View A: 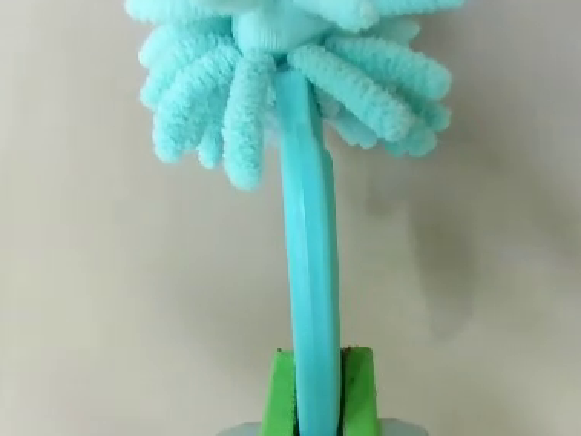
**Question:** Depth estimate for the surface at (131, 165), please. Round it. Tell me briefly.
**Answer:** It's roughly 22 centimetres from the lens.

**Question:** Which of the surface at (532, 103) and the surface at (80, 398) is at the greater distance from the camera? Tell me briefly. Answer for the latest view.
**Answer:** The surface at (80, 398) is further away.

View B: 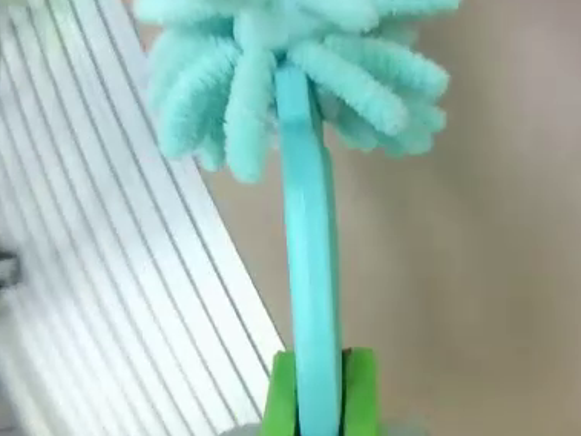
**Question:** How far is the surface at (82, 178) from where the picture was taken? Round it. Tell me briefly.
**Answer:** I'd estimate 56 centimetres.

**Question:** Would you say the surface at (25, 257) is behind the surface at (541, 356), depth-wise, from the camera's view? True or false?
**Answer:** true

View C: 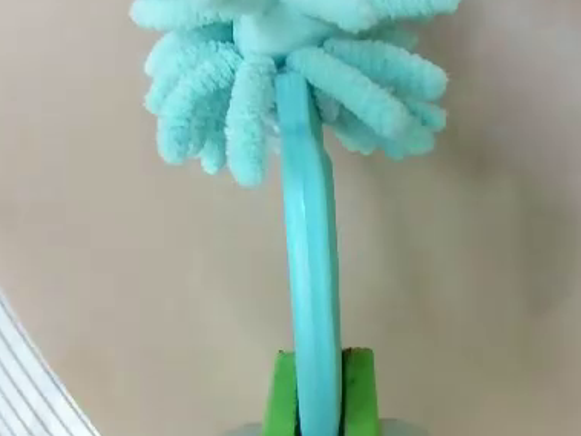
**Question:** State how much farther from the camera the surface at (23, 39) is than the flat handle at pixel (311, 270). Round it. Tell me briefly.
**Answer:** Around 19 centimetres deeper.

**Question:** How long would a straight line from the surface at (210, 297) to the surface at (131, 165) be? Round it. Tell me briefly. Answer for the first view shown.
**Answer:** About 6 centimetres.

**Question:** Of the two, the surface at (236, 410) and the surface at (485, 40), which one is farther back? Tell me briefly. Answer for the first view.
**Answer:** The farther one is the surface at (236, 410).

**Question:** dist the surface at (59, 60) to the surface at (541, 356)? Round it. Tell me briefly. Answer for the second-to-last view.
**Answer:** Around 54 centimetres, point to point.

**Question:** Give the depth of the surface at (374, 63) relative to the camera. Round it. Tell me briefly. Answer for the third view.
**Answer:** Somewhere near 10 centimetres.

